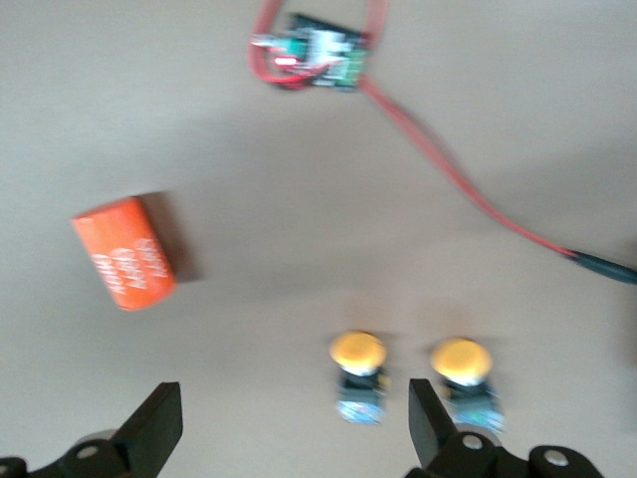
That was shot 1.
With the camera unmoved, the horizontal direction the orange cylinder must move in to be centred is right.
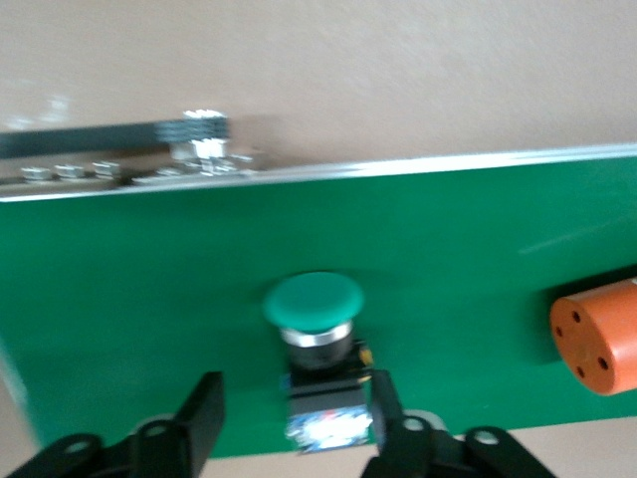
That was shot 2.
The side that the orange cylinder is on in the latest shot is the right.
